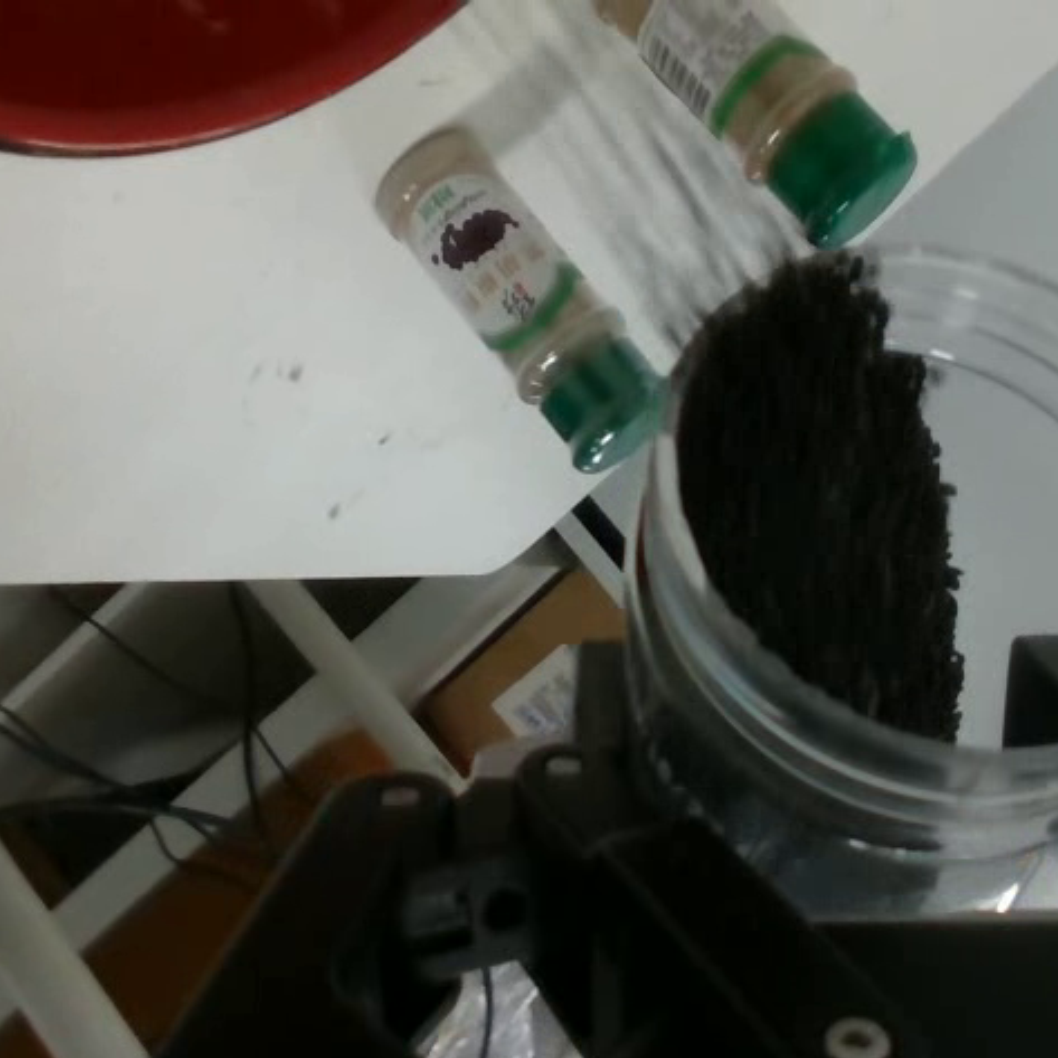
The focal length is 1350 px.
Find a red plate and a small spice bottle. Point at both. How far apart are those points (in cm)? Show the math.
Red plate: pixel (63, 77), depth ~ 20.3 cm
Small spice bottle: pixel (569, 356), depth ~ 37.6 cm
Gap in the image plane ~ 7.1 cm
Depth gap = 37.6 - 20.3 = 17.3 cm
Straight-line distance = sqrt(gap in the image plane**2 + depth gap**2) = sqrt(7.1**2 + 17.3**2) = 18.7 cm
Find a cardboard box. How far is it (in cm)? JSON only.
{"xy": [511, 692], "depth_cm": 138.8}
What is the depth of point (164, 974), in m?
1.347
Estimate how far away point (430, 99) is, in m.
0.375
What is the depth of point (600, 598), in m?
1.357
